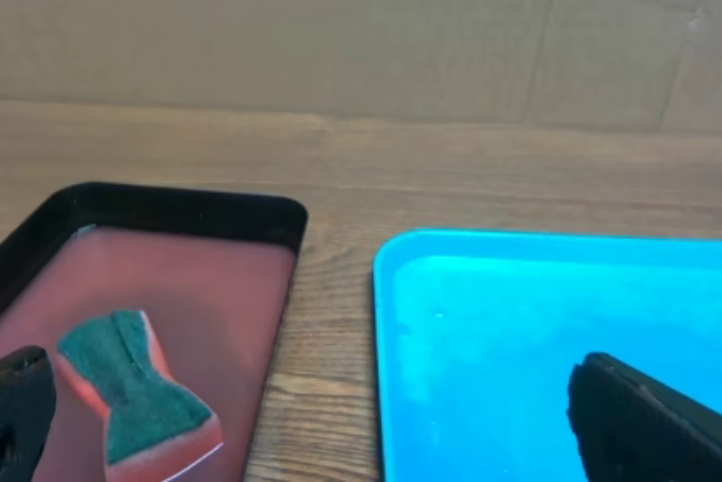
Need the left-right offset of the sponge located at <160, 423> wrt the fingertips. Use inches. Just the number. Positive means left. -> 2.7
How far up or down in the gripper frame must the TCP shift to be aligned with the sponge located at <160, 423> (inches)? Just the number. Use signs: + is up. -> -5.0
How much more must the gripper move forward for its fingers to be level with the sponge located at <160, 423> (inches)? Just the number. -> 3.7
